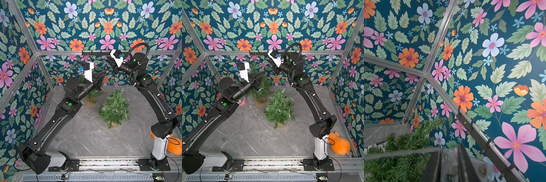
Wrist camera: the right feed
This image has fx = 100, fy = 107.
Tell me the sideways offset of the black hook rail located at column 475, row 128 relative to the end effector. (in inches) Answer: 4.2 in right.
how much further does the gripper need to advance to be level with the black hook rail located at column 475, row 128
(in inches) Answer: 9.3 in.
